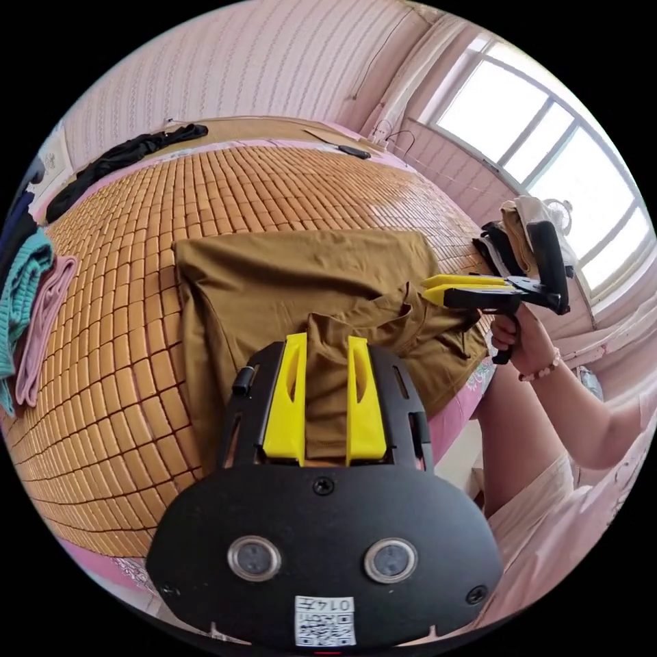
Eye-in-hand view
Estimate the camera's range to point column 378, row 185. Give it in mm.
490 mm
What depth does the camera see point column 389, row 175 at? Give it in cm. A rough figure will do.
60 cm
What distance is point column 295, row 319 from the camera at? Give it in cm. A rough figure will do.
21 cm
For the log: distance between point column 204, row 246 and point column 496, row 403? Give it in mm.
577 mm
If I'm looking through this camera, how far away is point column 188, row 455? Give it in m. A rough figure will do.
0.12 m
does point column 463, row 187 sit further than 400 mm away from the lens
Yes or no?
Yes
